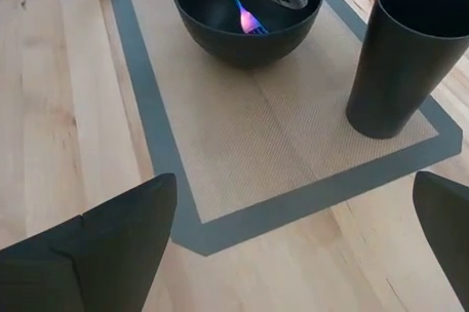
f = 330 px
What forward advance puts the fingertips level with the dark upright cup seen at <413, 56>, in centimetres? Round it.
approx. 14 centimetres
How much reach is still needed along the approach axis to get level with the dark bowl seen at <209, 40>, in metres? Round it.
approx. 0.22 metres
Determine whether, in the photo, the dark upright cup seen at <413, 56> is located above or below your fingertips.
above
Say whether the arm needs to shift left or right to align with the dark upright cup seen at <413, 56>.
right
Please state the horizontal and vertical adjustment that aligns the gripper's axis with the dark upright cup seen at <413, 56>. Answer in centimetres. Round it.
right: 9 centimetres, up: 2 centimetres
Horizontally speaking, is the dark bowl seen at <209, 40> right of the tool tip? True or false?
false
